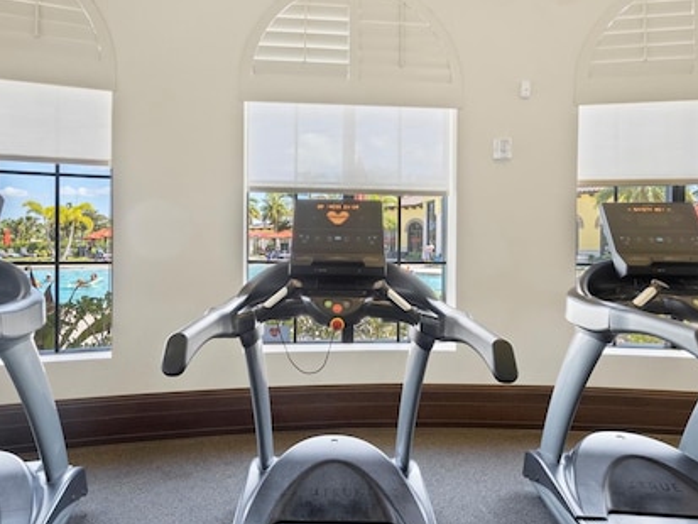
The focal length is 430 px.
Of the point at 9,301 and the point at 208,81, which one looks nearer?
the point at 9,301

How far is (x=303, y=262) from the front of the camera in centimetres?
190

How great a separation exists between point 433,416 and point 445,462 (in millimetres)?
455

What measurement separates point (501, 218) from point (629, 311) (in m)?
1.38

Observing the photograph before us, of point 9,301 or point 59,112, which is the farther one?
point 59,112

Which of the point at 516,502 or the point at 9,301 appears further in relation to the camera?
the point at 516,502

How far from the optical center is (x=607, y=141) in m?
3.08

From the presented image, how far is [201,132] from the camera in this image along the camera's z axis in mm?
2732

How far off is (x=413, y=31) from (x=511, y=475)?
2.83 metres

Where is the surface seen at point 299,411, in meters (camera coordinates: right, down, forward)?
(-0.34, 1.01, 2.95)

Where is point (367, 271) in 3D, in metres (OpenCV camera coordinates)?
(0.08, 0.04, 1.93)

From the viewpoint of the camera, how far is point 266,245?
3.01m

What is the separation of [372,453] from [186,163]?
205 cm

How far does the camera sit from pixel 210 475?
2.39 metres

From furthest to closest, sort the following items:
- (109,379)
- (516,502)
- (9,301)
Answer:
(109,379)
(516,502)
(9,301)

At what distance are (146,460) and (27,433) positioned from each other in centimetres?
76

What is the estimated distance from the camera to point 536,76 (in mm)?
3005

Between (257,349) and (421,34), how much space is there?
2361mm

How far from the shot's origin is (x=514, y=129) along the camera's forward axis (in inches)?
119

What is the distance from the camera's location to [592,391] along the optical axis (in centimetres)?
311

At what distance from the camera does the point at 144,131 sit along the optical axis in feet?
8.73

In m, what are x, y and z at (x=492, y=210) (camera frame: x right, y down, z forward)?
(0.98, -0.36, 3.03)

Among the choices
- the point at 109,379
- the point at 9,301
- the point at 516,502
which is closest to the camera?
the point at 9,301
